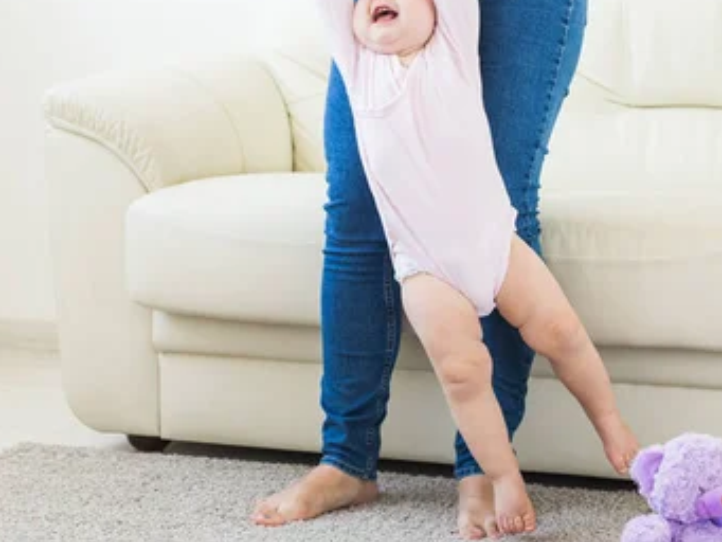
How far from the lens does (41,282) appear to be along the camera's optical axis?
3421 millimetres

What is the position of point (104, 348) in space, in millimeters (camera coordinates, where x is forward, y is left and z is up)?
(2411, 385, -116)

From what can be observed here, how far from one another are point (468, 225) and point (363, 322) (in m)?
0.24

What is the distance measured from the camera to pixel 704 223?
6.65 feet

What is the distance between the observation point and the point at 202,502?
210cm

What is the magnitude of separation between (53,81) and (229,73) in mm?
813

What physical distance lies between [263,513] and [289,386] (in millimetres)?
313

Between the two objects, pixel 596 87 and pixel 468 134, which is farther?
pixel 596 87

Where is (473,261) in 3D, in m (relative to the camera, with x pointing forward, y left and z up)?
(1.87, -0.13, 0.01)

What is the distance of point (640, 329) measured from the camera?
2.04m

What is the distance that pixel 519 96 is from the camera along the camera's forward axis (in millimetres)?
1901

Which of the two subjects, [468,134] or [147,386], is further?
[147,386]

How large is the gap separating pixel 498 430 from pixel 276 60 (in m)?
1.09

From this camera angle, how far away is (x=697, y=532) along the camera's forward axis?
5.44 ft

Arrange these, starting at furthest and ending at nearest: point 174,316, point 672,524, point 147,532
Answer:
point 174,316 > point 147,532 > point 672,524

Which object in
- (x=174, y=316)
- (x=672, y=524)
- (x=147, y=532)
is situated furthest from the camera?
(x=174, y=316)

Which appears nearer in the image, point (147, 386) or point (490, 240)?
point (490, 240)

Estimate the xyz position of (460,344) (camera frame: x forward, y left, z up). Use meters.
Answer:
(1.89, -0.12, -0.09)

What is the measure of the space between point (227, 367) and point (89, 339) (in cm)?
24

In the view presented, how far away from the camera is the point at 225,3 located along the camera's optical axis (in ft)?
10.6

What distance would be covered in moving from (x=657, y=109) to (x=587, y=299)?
26.5 inches

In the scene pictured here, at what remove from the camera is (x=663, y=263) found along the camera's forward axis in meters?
2.02

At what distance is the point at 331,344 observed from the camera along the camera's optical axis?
2.05m
